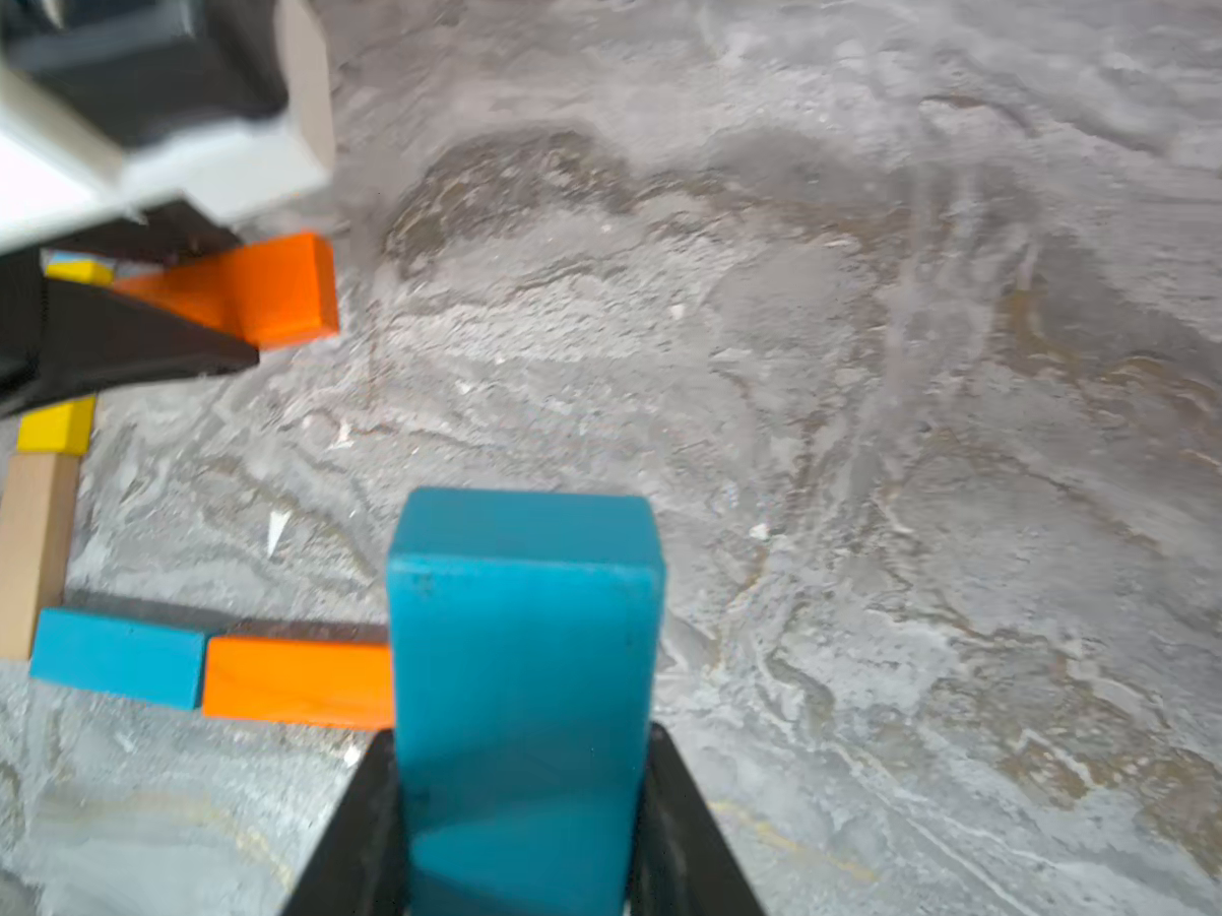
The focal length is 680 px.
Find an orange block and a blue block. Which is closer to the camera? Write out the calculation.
Orange block: at (266, 680), depth ≈ 28.2 cm
Blue block: at (523, 579), depth ≈ 7.0 cm
Depths: 7.0 < 28.2
Answer: blue block
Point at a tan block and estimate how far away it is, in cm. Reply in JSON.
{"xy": [43, 477], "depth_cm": 33.0}
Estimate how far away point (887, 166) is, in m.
0.272
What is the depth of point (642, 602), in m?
0.071
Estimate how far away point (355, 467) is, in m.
0.306
